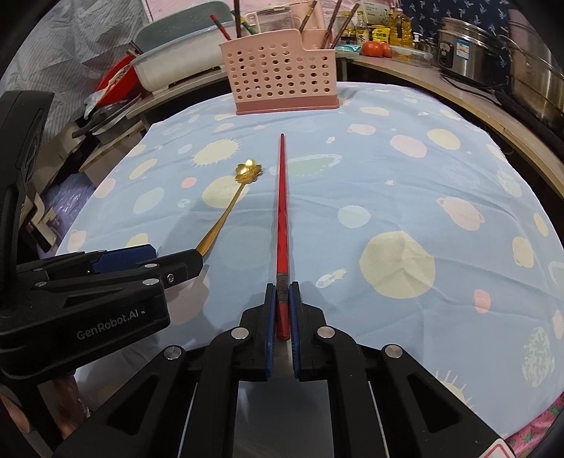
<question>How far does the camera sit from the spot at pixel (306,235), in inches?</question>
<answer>It's about 6.2 in away.</answer>
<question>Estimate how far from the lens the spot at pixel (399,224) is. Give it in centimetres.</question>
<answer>Maybe 14.9 cm.</answer>
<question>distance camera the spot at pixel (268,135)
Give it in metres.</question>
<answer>0.269 m, roughly.</answer>
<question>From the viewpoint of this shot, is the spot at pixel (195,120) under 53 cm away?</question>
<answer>Yes.</answer>
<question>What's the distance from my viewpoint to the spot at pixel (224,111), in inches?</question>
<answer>Roughly 15.0 in from the viewpoint.</answer>
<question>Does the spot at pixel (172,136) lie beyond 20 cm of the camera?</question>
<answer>Yes.</answer>
